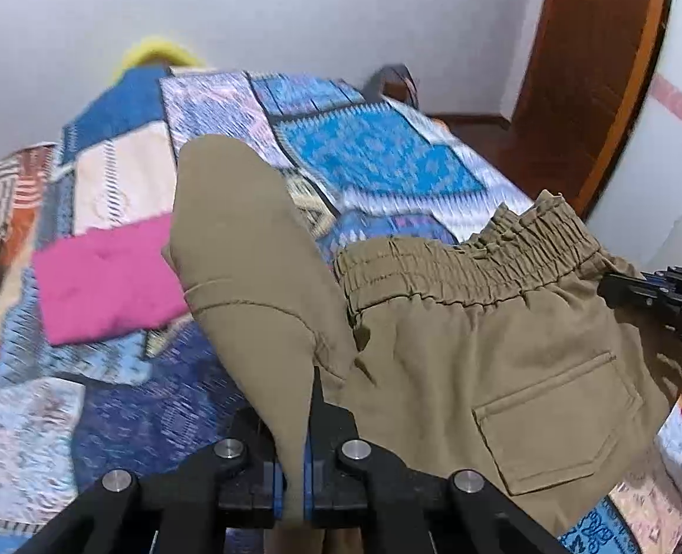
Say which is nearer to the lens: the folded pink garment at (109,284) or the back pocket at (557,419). back pocket
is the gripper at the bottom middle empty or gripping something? It's gripping part of the khaki fabric.
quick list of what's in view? khaki garment, pink cloth, bedspread, brown door, black grippers
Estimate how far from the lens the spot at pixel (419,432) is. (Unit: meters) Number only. 0.146
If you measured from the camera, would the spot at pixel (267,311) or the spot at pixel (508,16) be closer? spot at pixel (267,311)
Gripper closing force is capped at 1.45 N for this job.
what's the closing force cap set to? The closing force cap is 1.45 N.
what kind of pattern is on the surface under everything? It's a patchwork of mostly blue and white printed patches.
